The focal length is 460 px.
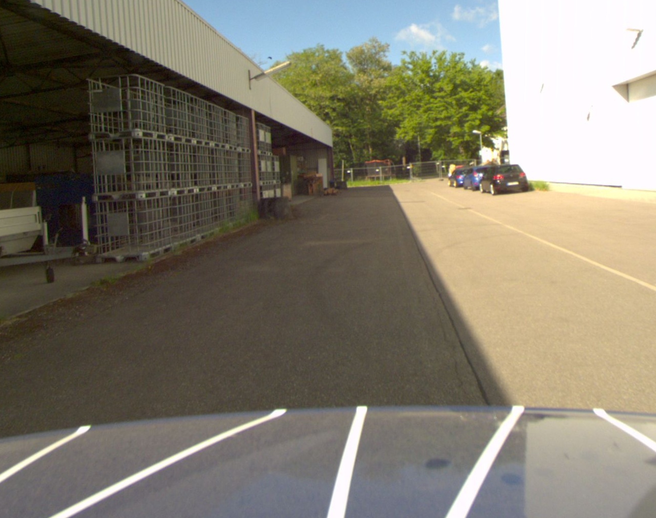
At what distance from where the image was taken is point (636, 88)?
17.0 m

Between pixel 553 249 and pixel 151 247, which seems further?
pixel 151 247

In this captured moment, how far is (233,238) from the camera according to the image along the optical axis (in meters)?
12.8

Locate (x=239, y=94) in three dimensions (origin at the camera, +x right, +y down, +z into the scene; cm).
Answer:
(-275, -519, 1422)

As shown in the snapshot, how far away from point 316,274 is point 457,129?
142 feet

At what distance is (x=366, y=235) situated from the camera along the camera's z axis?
1192 centimetres

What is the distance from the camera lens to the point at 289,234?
13.0 metres

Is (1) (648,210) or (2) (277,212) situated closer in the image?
(1) (648,210)

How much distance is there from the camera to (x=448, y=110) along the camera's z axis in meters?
48.1

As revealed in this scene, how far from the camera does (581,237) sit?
9.57 metres

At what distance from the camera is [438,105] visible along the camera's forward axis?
48.2 metres

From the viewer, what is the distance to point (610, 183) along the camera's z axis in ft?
62.6

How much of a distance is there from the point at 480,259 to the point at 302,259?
341cm

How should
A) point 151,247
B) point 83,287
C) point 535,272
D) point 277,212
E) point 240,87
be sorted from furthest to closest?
point 277,212
point 240,87
point 151,247
point 83,287
point 535,272

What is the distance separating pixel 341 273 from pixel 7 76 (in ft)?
38.1

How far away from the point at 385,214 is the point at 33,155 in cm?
2033

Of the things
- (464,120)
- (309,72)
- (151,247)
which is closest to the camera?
(151,247)

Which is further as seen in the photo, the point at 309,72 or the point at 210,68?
the point at 309,72

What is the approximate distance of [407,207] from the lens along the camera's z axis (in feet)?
63.8

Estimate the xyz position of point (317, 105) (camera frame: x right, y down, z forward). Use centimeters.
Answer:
(-109, -1828, 5321)

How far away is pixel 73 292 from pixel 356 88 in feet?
154

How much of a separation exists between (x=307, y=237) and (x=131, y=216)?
4.17 meters

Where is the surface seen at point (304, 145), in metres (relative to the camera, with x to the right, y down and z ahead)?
(-1.97, -10.53, 42.03)
